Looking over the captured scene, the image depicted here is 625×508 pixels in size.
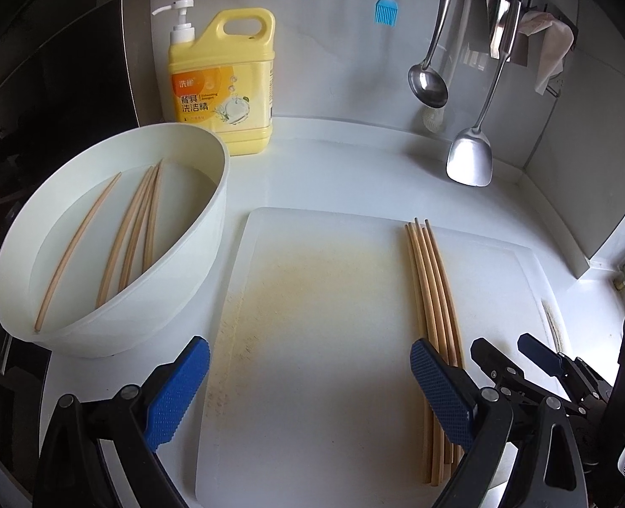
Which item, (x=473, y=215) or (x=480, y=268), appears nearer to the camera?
(x=480, y=268)

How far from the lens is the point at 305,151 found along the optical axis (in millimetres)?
372

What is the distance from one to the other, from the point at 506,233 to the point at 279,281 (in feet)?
1.101

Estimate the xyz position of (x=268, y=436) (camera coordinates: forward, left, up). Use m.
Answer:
(0.131, 0.027, -0.115)

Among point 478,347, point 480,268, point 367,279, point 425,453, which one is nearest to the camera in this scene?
point 425,453

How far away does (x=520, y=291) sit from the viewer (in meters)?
0.224

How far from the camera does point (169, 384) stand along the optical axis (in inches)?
2.74

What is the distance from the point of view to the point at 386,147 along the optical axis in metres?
0.409

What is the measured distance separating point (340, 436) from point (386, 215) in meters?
0.234

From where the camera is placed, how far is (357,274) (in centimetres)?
21.8

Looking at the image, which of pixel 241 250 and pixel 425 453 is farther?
pixel 241 250

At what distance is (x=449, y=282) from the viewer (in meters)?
0.221

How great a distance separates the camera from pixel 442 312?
19.5 cm

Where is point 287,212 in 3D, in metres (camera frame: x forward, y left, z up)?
(0.263, 0.026, 0.043)

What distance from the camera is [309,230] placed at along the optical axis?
0.248 m

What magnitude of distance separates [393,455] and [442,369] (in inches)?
3.93

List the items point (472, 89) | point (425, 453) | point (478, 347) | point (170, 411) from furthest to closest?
point (472, 89), point (478, 347), point (425, 453), point (170, 411)

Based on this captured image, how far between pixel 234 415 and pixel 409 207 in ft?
0.958

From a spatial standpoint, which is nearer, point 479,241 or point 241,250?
point 241,250

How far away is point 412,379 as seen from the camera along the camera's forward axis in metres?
0.161

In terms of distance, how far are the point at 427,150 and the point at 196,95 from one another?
383mm

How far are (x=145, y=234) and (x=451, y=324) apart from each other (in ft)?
0.945

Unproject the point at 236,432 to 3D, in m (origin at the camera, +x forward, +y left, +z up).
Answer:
(0.131, 0.049, -0.113)
